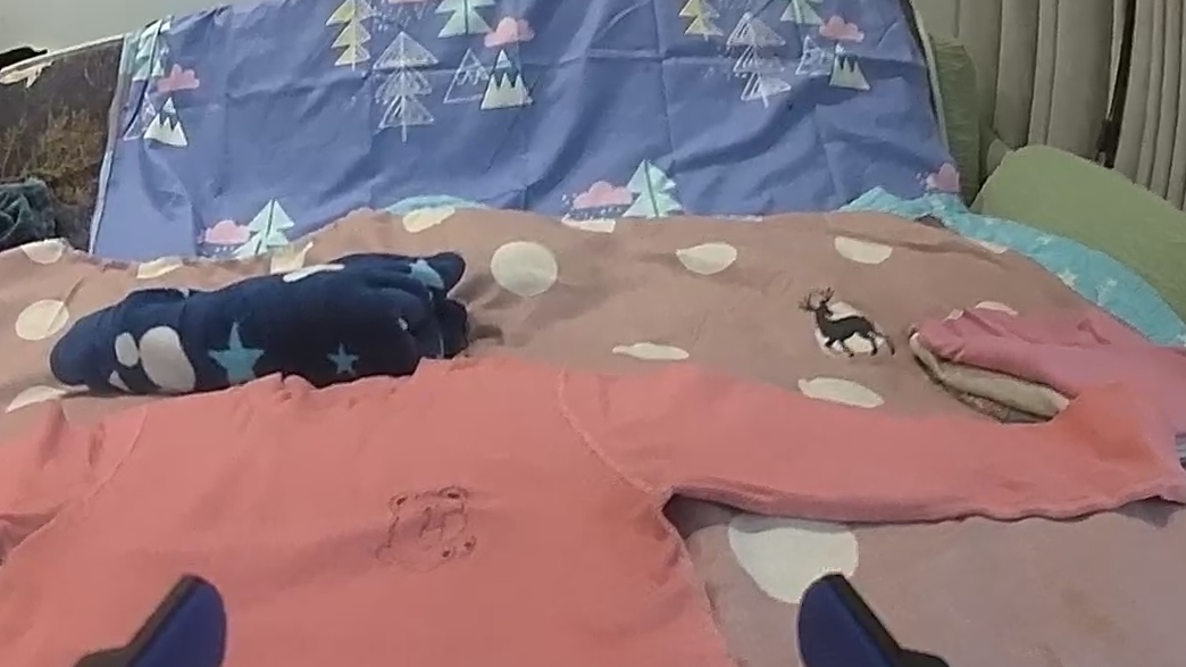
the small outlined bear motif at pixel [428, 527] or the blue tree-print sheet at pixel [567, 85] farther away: blue tree-print sheet
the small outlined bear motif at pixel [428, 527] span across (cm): 4.2
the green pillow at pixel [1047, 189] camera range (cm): 87.6
